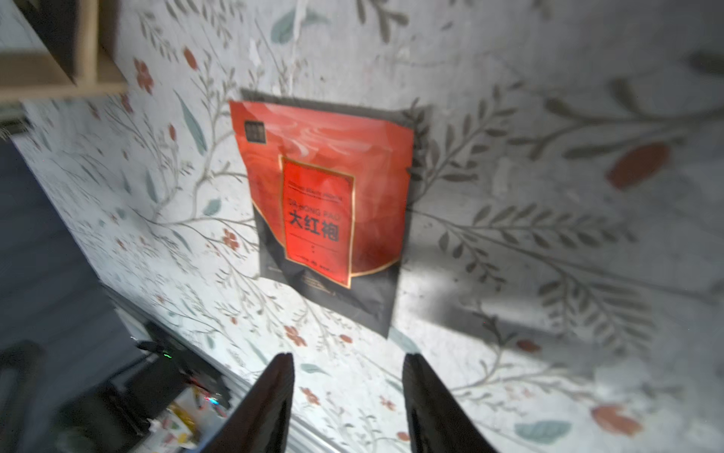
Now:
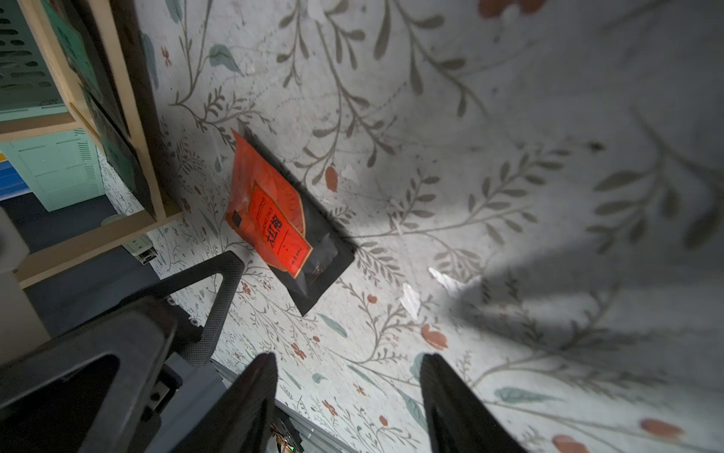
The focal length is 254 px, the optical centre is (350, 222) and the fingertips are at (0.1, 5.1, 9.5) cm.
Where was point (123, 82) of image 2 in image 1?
out of view
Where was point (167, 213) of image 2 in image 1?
[99, 77]
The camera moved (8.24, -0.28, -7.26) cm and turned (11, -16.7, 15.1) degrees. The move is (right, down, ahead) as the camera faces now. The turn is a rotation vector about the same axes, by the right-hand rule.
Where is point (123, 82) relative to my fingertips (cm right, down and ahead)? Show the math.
In image 1: out of view, so can't triangulate
Depth by eye ≈ 15.8 cm
Right of the camera ≈ -14.2 cm
Down from the camera ≈ -8.1 cm
From the fingertips = (right, down, depth) - fingertips = (-14.2, -8.1, 15.8) - (0.1, 5.1, 9.5) = (-14.3, -13.2, 6.3) cm
Would closing now pinch that exact spot? no
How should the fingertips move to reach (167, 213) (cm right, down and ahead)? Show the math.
In image 1: (99, 77)
Lens distortion: small
With the camera's turn undone = (99, 77) rotated by (-11, 16.7, -15.1) degrees = (209, 200)
Disparity in x = 209 - 167 = 42 px
Pixels from centre = 209 - 350 = -141 px
Depth = (focal length × move right - pixels from centre × move ahead) / disparity = (254 × 8.24 - (-141) × (-7.26)) / 42 = (2092.96 - 1023.66) / 42 = 1069.3 / 42 = 25.5 cm
Right of the camera = (x - centre x) × depth / focal length = (167 - 350) × 25.5 / 254 = -18.4 cm
Down from the camera = (y - centre y) × depth / focal length = (213 - 222) × 25.5 / 254 = -0.9 cm
From the fingertips = (right, down, depth) - fingertips = (-18.4, -0.9, 25.5) - (0.1, 5.1, 9.5) = (-18.5, -6.0, 16.0) cm
Would closing now pinch that exact spot? no
